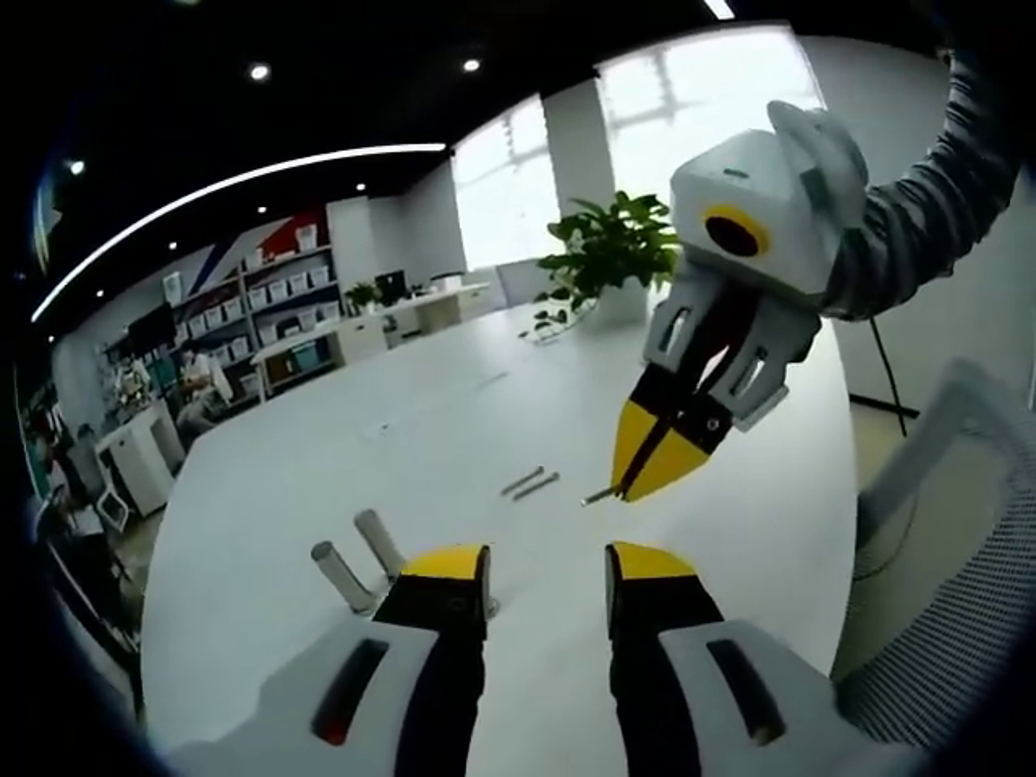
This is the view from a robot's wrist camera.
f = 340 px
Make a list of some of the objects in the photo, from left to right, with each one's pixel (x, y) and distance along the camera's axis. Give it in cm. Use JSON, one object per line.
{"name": "white storage box", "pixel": [258, 298], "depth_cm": 337.5}
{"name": "white storage box", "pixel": [306, 237], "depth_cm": 368.1}
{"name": "metal cylinder", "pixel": [329, 562], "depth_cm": 17.7}
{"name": "white storage box", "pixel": [331, 311], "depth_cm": 394.8}
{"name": "green potted plant", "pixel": [363, 297], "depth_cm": 289.0}
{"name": "metal cylinder", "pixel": [369, 525], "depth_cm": 20.7}
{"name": "green potted plant", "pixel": [611, 258], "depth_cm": 78.9}

